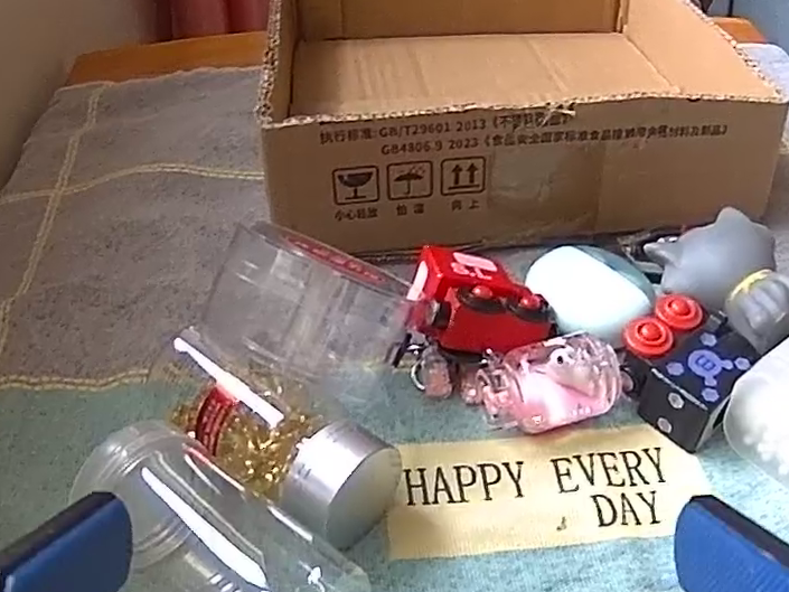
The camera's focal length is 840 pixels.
### Suppose the image is rotated so its left edge becomes the top edge. Would the silver lid located at column 343, row 479 be below or above the pink bottle located at column 554, row 383?
above

### If a vertical line is drawn on the image halfway between the pink bottle located at column 554, row 383 and the silver lid located at column 343, row 479, is the silver lid located at column 343, row 479 to its left or right?
left

